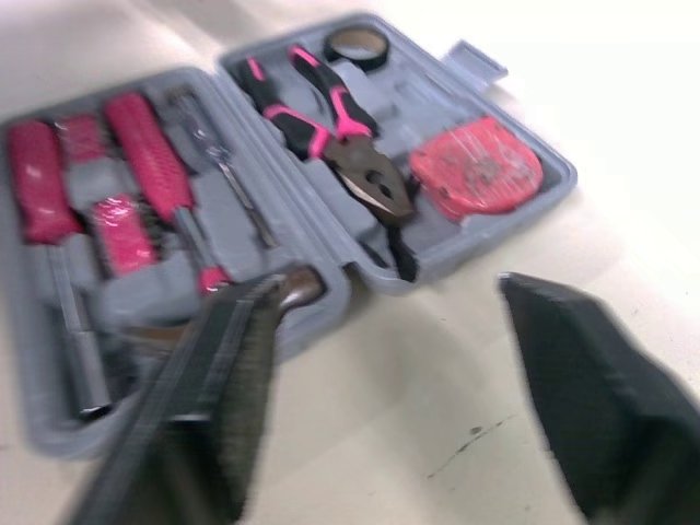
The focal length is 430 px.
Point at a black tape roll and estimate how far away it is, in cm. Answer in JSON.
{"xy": [361, 44], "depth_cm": 27.9}
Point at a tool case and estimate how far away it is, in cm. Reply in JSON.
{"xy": [419, 95], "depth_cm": 26.6}
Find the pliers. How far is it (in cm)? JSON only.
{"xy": [368, 174], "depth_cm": 21.1}
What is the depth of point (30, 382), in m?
0.15
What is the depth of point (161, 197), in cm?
20.2
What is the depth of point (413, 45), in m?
0.28
